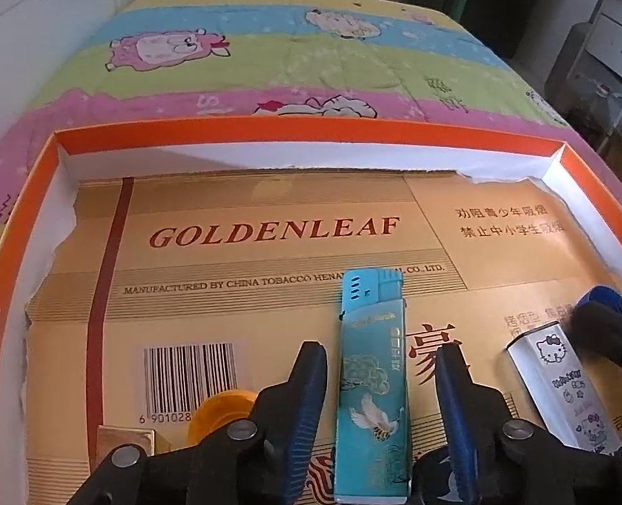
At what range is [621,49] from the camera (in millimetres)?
946

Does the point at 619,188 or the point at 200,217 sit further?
the point at 619,188

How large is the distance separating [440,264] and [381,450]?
0.093 m

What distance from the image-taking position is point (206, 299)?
5.76 inches

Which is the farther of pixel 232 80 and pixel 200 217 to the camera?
pixel 232 80

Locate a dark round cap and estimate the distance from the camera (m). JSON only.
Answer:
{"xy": [442, 479], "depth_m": 0.101}

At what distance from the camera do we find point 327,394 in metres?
0.126

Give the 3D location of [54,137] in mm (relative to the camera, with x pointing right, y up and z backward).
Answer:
(-128, 54, -159)

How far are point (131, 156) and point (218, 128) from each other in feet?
0.152

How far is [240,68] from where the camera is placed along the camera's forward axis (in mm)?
292

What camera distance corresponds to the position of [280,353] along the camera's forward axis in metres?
0.134

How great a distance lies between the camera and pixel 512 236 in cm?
19.2

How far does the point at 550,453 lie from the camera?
61 millimetres

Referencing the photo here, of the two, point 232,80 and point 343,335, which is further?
point 232,80

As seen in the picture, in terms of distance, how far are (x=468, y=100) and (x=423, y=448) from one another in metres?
0.296

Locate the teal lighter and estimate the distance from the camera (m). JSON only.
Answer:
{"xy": [371, 389], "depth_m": 0.118}

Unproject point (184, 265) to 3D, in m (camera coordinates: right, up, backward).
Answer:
(-0.052, -0.005, -0.157)

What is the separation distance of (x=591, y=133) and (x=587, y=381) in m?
1.545

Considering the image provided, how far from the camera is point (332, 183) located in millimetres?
202
